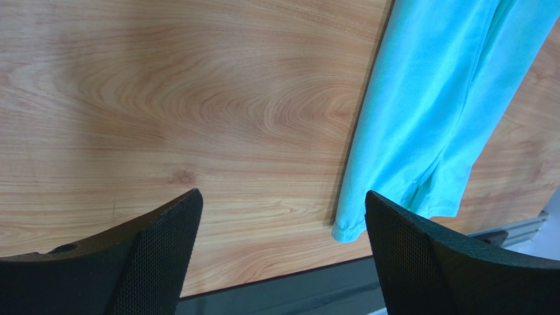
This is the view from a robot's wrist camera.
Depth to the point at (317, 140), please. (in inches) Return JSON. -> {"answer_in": 8.9}
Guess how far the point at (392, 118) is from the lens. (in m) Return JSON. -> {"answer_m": 0.246}
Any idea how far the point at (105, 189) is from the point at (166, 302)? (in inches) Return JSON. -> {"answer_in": 3.8}
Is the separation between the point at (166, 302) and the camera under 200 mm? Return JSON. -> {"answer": true}
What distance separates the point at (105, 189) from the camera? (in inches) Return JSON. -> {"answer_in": 6.6}
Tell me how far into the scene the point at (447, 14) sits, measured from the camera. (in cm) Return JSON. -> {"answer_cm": 22.5}
